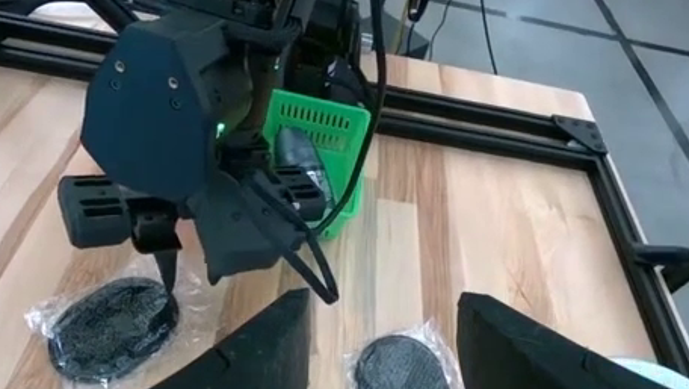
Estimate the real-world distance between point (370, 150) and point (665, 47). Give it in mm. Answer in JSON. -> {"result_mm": 3417}
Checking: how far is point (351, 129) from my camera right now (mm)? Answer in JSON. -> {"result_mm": 531}
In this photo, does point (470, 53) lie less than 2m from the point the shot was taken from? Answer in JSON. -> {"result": false}
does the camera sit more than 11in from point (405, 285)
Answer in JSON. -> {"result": true}
